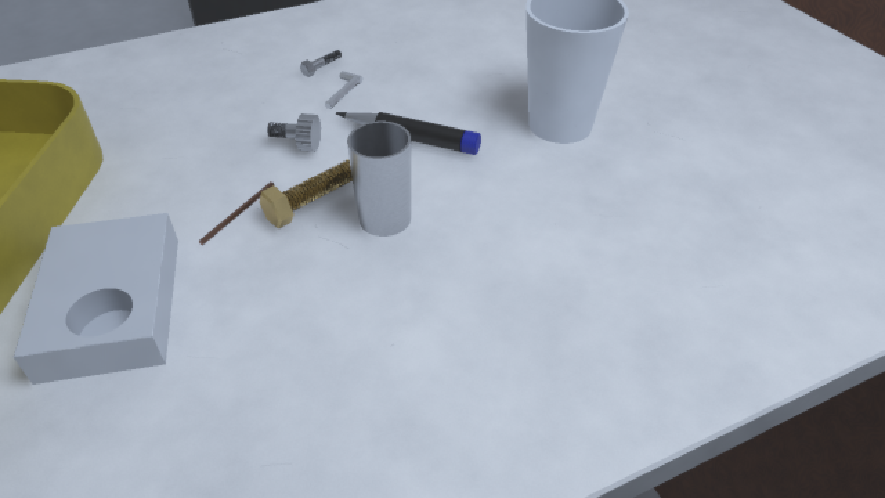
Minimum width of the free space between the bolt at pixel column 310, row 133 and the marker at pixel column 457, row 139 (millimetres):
23 millimeters
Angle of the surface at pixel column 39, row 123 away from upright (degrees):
0°
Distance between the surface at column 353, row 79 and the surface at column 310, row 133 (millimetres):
107 millimeters
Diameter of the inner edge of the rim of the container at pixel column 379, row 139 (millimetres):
37 millimeters
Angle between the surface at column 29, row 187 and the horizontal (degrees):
90°
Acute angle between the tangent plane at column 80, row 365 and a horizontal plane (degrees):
90°
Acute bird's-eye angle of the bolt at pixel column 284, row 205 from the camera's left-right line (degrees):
41°
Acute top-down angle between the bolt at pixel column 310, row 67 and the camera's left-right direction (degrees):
47°
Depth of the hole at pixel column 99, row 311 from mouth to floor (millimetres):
20 millimeters
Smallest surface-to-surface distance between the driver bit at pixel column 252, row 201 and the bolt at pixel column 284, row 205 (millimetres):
16 millimeters
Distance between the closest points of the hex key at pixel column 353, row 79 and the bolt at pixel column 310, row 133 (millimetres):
41 millimeters
